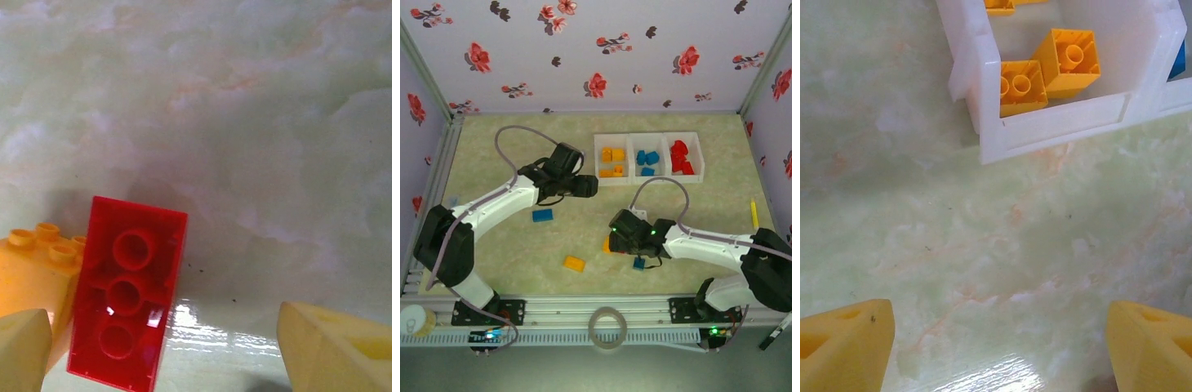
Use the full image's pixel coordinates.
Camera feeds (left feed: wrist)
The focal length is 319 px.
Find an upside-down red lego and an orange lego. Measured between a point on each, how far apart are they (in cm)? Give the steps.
Upside-down red lego: at (126, 294), depth ~ 10.7 cm
Orange lego: at (24, 278), depth ~ 10.2 cm
Difference in the image plane ~ 3.3 cm
Depth difference = 10.7 - 10.2 = 0.5 cm
Distance = sqrt(difference in the image plane**2 + depth difference**2) = sqrt(3.3**2 + 0.5**2) = 3.3 cm
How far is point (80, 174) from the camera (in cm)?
13.0
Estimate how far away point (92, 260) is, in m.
0.11
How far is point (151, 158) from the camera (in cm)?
12.4
